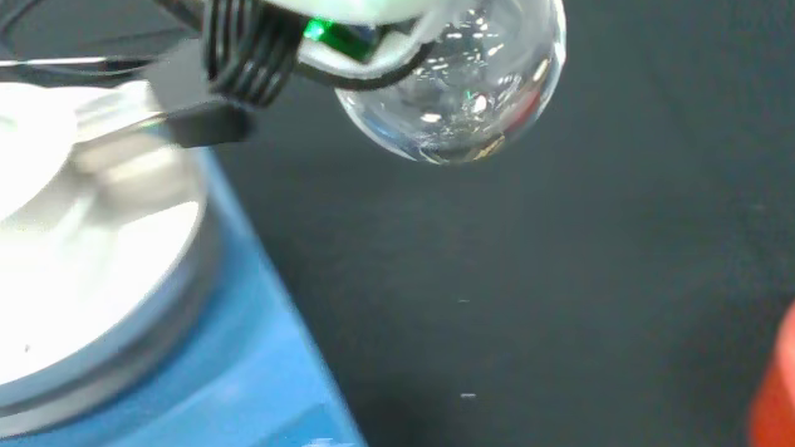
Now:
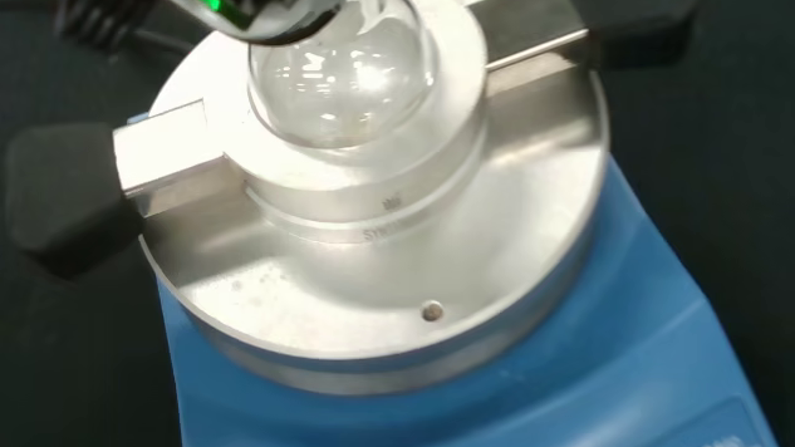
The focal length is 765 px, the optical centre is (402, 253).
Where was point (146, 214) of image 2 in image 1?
out of view
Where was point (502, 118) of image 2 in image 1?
[116, 191]
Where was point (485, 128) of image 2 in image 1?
[90, 197]
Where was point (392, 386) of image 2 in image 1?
[15, 433]
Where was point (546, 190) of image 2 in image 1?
[148, 244]
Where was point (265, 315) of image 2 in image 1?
out of view
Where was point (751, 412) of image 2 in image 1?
[337, 415]
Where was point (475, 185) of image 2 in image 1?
[86, 246]
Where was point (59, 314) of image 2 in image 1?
out of view
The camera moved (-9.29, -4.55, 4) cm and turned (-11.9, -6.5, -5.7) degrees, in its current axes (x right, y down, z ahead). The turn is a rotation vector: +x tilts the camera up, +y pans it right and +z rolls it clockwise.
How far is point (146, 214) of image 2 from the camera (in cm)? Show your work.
In image 1: out of view, so can't triangulate
Depth by eye ≈ 22.0 cm
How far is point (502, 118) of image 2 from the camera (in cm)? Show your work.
In image 1: (116, 191)
Lens distortion: small
Without the rotation = (116, 191) rotated by (11.9, 6.5, 5.7) degrees = (217, 7)
Parallax in x = 217 − 502 = -285 px
Pixels from centre = 217 − 402 = -185 px
Depth = (focal length × move right − pixels from centre × move ahead) / parallax = (765 × (-9.29) − (-185) × 4) / (-285) = (-7106.85 − (-740)) / (-285) = -6366.85 / (-285) = 22.3 cm
